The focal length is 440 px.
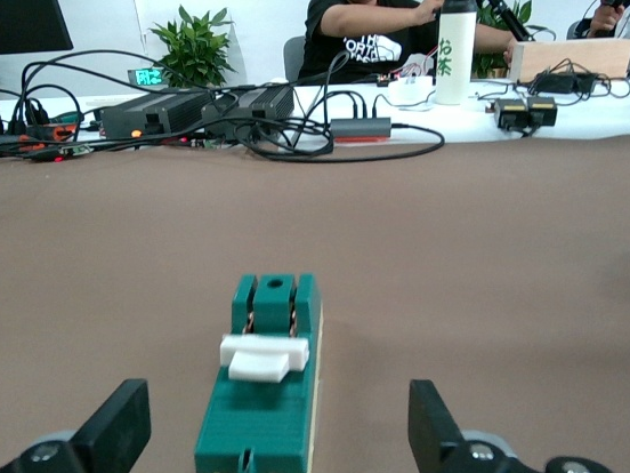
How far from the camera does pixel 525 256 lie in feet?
1.131

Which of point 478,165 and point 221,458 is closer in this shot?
point 221,458

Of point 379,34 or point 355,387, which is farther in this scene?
point 379,34

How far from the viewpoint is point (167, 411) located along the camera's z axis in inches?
8.87

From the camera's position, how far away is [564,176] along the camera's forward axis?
1.632ft

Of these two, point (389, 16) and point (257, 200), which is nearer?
point (257, 200)

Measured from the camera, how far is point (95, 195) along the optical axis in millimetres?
522

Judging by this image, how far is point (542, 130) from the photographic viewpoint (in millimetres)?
718

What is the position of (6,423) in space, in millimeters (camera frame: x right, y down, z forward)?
(-158, 96, 223)

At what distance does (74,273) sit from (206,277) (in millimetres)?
112

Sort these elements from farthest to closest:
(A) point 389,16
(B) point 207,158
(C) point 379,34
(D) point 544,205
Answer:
(C) point 379,34
(A) point 389,16
(B) point 207,158
(D) point 544,205

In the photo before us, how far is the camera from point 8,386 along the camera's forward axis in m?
0.247

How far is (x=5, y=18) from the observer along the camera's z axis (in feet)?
2.482

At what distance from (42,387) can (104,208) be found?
279 mm

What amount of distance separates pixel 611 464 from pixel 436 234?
226 mm

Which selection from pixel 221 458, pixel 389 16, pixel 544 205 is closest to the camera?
pixel 221 458

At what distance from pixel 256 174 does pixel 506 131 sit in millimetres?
426

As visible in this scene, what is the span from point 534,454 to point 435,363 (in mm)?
66

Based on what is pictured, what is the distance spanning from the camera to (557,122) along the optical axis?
763mm

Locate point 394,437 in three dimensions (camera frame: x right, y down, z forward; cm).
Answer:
(3.7, 9.3, 20.3)

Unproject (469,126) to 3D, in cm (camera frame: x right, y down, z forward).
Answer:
(27.1, -19.3, 77.5)

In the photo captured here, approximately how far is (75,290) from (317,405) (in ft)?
0.721

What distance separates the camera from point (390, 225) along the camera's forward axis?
40.7 centimetres
